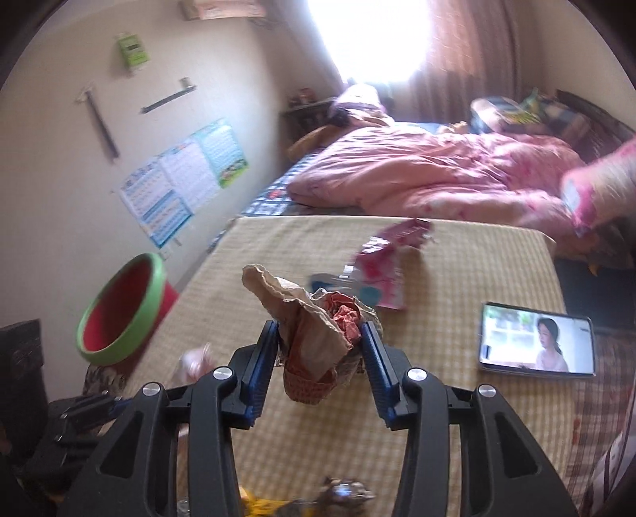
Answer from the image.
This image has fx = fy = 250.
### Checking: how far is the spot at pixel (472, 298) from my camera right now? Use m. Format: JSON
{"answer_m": 0.229}

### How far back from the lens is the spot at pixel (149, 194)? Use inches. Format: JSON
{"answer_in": 54.4}

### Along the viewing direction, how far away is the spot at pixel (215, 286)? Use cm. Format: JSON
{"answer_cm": 35.6}

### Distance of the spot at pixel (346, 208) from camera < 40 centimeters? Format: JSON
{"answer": false}

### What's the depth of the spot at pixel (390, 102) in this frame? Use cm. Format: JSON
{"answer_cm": 213.0}

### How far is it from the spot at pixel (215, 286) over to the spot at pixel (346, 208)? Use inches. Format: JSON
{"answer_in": 27.6}

